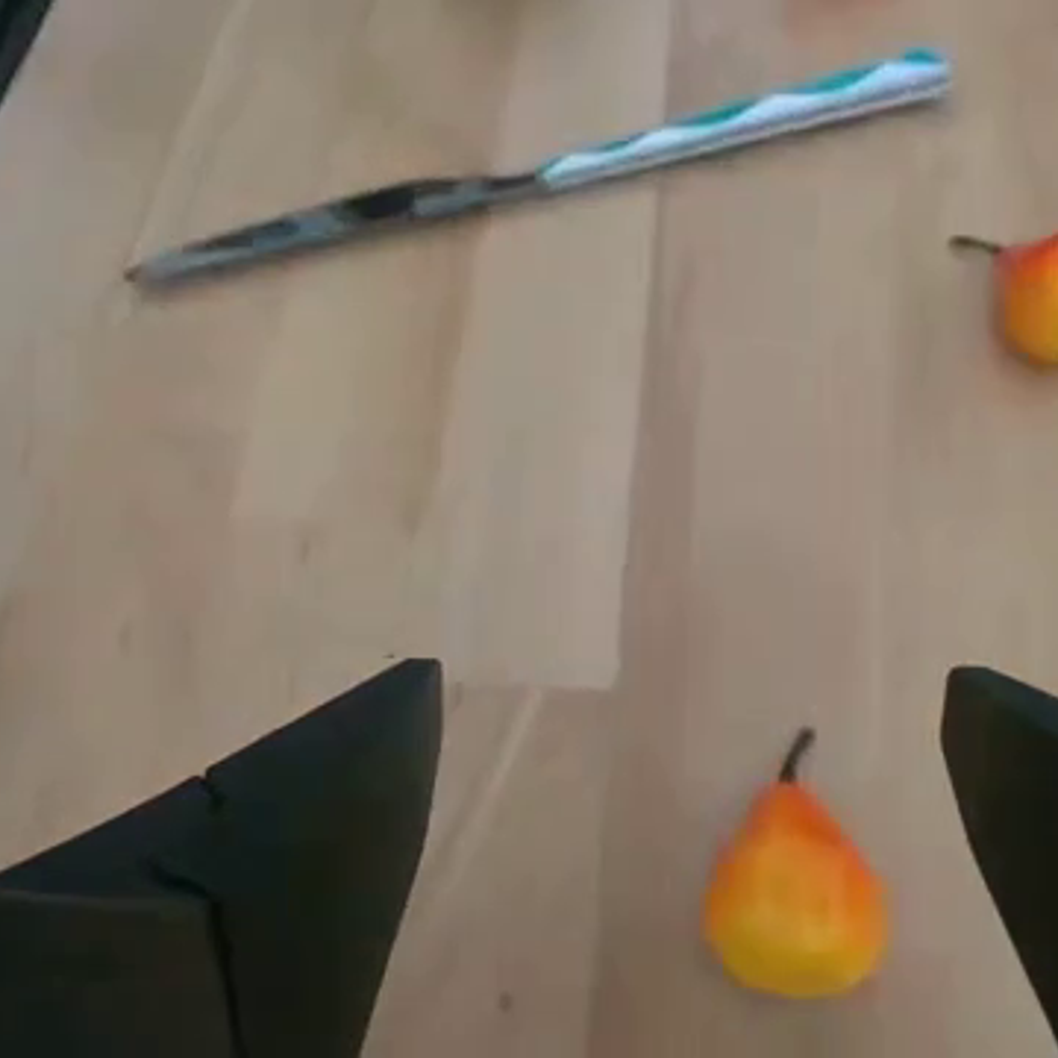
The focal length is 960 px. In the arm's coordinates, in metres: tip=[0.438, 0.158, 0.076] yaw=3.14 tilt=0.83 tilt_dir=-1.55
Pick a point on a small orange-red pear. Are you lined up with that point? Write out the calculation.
Small orange-red pear: at (794, 897)
Spot straight below the gripper: (685, 835)
Error right in the image: about 0.017 m
Error up in the image: about -0.015 m
Image right, in the arm's axes = (cos(yaw), sin(yaw)) = (cos(3.14), sin(3.14)) = (-1.000, 0.002)
Image up, in the arm's axes = (-sin(yaw), cos(yaw)) = (-0.002, -1.000)
Move = error right * image right + error up * image up = 0.017 * (-1.000, 0.002) + (-0.015) * (-0.002, -1.000) = (-0.017, 0.015) m
Target = tip + move = (0.438, 0.158) + (-0.017, 0.015) = (0.421, 0.173) m
Length of the move = sqrt((-0.017)^2 + 0.015^2) = 0.023 m
Lined up (within 0.02 m)? 0.023 >= 0.02, so no
